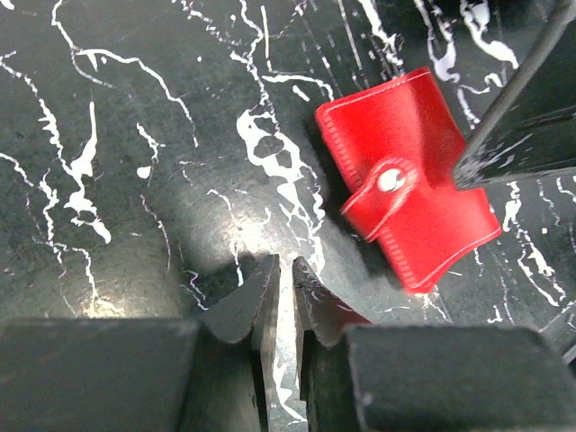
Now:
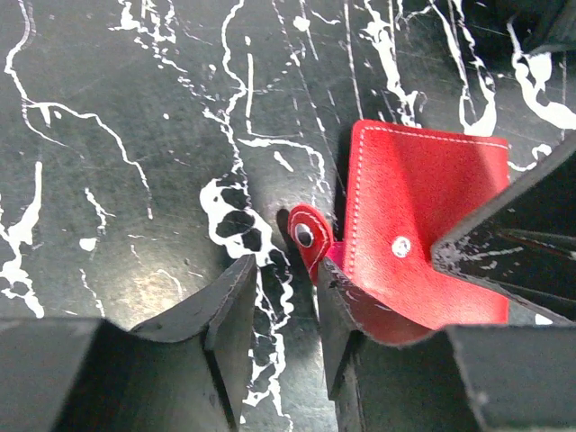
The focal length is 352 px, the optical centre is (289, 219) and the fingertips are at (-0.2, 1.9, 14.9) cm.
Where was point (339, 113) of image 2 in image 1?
[339, 53]
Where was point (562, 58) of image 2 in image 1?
[495, 7]
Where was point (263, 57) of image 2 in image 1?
[273, 8]
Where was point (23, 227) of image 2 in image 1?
[84, 161]
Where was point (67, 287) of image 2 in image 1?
[129, 212]
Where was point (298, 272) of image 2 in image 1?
[325, 182]
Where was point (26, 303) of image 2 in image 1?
[94, 229]
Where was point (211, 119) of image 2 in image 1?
[237, 61]
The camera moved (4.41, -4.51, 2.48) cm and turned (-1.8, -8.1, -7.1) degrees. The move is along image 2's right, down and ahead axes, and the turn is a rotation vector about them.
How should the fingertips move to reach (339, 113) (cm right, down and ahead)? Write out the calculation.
Same point in image 1: (339, 53)
Lens distortion: small
With the camera's turn undone = (339, 53) rotated by (1.8, 8.1, 7.1) degrees = (414, 44)
Disparity in x = 414 − 339 = 75 px
Pixels from centre = 414 − 289 = 125 px
Depth = (focal length × move right − pixels from centre × move ahead) ÷ disparity = (352 × 4.41 − 125 × 2.48) ÷ 75 = (1552.32 − 310) ÷ 75 = 1242.32 ÷ 75 = 16.6 cm
Right of the camera = (x − centre x) × depth ÷ focal length = (339 − 289) × 16.6 ÷ 352 = 2.4 cm
Down from the camera = (y − centre y) × depth ÷ focal length = (113 − 219) × 16.6 ÷ 352 = -5.0 cm
Offset = (right, down, depth) − fingertips = (2.4, -5.0, 16.6) − (-0.2, 1.9, 14.9) = (2.6, -6.9, 1.7) cm
If I closed now, would that point be between the fingertips? no
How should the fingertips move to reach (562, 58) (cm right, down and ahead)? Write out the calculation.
Same point in image 1: (495, 7)
Lens distortion: small
With the camera's turn undone = (495, 7) rotated by (1.8, 8.1, 7.1) degrees = (604, 1)
Disparity in y = 1 − 58 = -57 px
Pixels from centre = 1 − 219 = -218 px
Depth = (focal length × move down − pixels from centre × move ahead) ÷ disparity = (352 × (-4.51) − (-218) × 2.48) ÷ (-57) = (-1587.52 − (-540.64)) ÷ (-57) = -1046.88 ÷ (-57) = 18.4 cm
Right of the camera ≈ 14.5 cm
Down from the camera ≈ -8.5 cm
Offset = (right, down, depth) − fingertips = (14.5, -8.5, 18.4) − (-0.2, 1.9, 14.9) = (14.7, -10.4, 3.5) cm
If I closed now, would that point be between the fingertips? no
